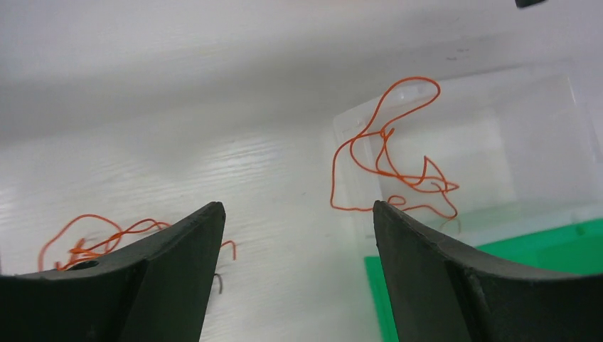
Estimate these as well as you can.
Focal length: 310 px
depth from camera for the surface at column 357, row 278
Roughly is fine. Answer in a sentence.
The surface at column 357, row 278 sits 28 cm from the camera.

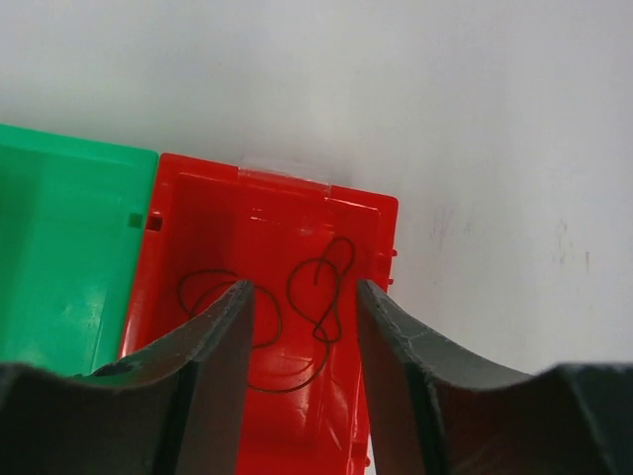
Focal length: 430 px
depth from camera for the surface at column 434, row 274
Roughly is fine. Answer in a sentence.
The surface at column 434, row 274 sits 29 cm from the camera.

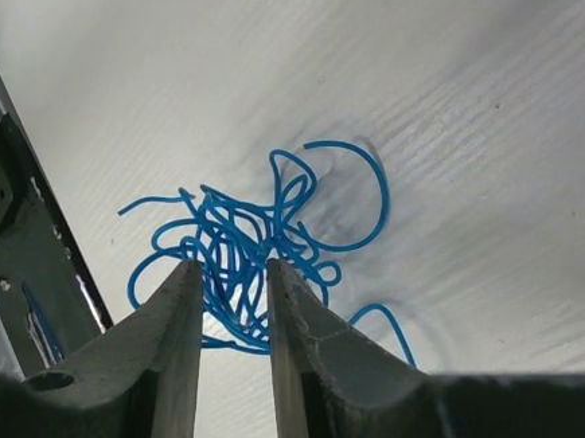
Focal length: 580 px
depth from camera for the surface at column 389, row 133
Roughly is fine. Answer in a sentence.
The surface at column 389, row 133 sits 19 cm from the camera.

